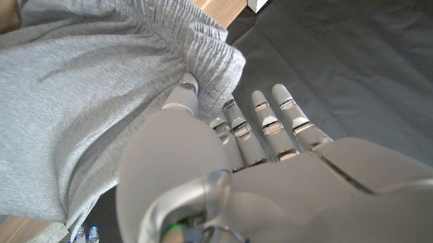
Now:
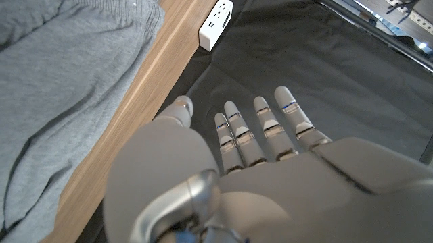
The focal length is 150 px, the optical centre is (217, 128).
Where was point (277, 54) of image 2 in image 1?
[329, 26]
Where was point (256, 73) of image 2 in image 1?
[299, 44]
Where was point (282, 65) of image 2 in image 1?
[331, 39]
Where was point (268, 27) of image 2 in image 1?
out of view
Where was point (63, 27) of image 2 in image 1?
out of view
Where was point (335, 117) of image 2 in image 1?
[376, 110]
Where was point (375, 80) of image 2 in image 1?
out of view
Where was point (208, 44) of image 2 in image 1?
[255, 4]
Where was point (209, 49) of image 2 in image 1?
[255, 10]
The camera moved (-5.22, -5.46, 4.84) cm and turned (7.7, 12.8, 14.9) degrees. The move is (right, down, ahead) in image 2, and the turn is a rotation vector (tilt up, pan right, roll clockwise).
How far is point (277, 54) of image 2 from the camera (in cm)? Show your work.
Match in image 1: (329, 26)
Lens distortion: small, but non-square pixels can throw off triangulation
Estimated depth ≈ 53.9 cm
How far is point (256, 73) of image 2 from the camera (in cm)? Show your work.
Match in image 1: (299, 44)
Lens distortion: small, but non-square pixels can throw off triangulation
Estimated depth ≈ 53.1 cm
